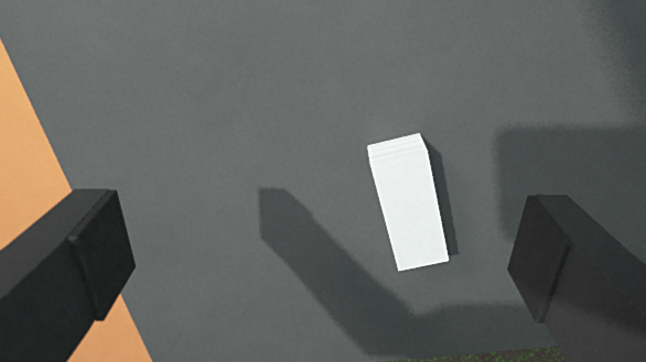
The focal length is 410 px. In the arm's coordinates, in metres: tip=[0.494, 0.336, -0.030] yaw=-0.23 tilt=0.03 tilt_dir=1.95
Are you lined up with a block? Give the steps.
Block: pixel (408, 201)
Going straight down, the gripper lands at: (328, 141)
Error right in the image: about 0.027 m
Error up in the image: about -0.016 m
Image right, in the arm's axes = (cos(yaw), sin(yaw)) = (cos(-0.23), sin(-0.23)) = (0.974, -0.228)
Image up, in the arm's axes = (-sin(yaw), cos(yaw)) = (0.228, 0.974)
Move = error right * image right + error up * image up = 0.027 * (0.974, -0.228) + (-0.016) * (0.228, 0.974) = (0.023, -0.022) m
New position = tip + move = (0.494, 0.336) + (0.023, -0.022) = (0.517, 0.314) m
Length of the move = sqrt(0.023^2 + (-0.022)^2) = 0.032 m
Lined up (within 0.02 m)? 0.032 >= 0.02, so no
